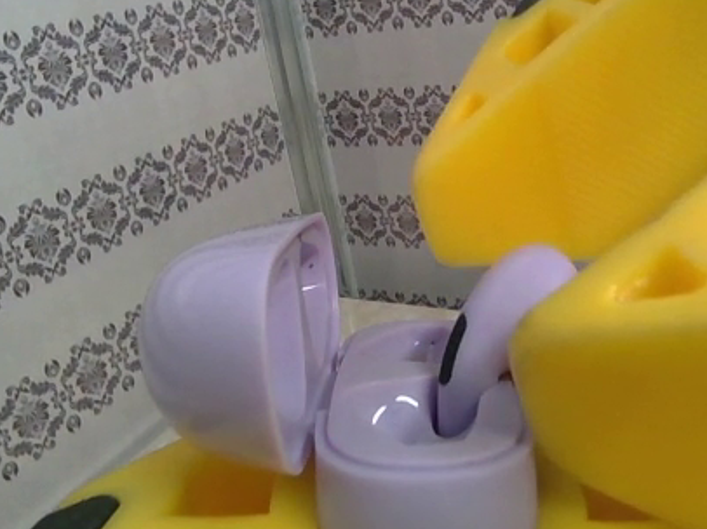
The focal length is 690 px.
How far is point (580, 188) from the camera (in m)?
0.10
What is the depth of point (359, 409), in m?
0.07
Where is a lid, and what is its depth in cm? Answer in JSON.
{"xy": [239, 315], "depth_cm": 5.7}
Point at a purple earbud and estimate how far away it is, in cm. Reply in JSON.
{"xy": [533, 272], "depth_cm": 7.3}
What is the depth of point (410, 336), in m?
0.09
